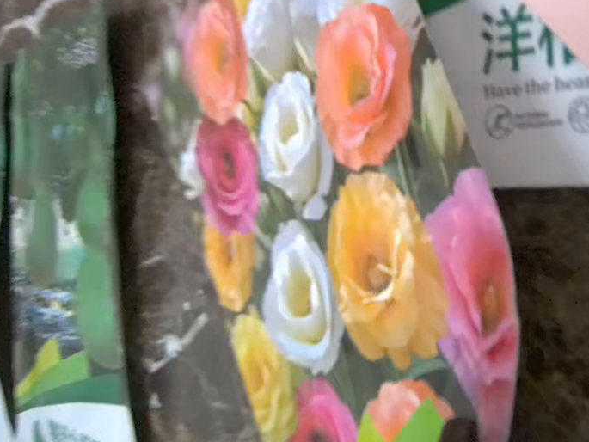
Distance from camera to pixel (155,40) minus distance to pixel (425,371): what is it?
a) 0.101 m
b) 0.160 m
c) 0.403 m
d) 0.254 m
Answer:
a
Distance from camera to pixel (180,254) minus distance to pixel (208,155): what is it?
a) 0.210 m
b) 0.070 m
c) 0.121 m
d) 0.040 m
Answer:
d
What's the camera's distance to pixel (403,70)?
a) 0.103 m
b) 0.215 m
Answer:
a
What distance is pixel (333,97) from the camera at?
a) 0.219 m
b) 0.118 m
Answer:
b
